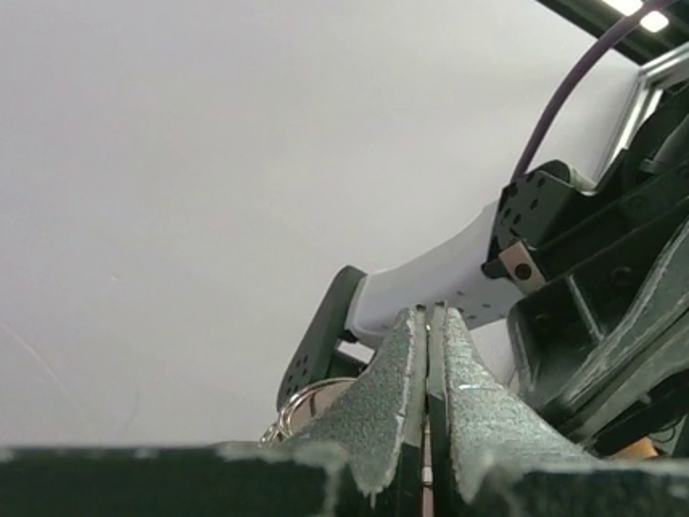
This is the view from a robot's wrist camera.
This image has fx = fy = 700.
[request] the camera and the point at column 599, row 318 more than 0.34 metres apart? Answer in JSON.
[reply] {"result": false}
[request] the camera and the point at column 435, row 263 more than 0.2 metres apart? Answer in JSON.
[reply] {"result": true}
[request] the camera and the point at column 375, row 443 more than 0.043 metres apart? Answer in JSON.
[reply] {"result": true}
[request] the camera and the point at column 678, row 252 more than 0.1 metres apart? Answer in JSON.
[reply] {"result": true}
